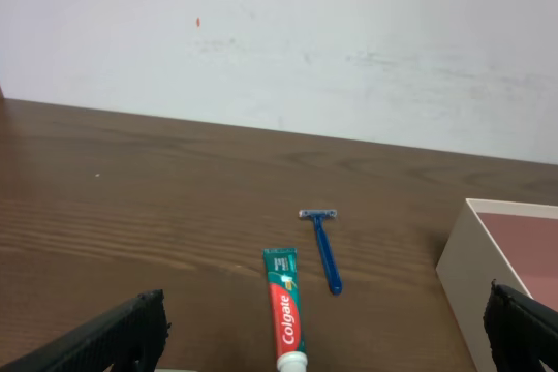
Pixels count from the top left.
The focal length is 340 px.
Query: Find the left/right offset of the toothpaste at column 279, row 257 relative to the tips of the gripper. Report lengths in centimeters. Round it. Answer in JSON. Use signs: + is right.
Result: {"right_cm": -4}
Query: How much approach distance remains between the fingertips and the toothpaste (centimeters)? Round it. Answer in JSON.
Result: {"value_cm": 19}
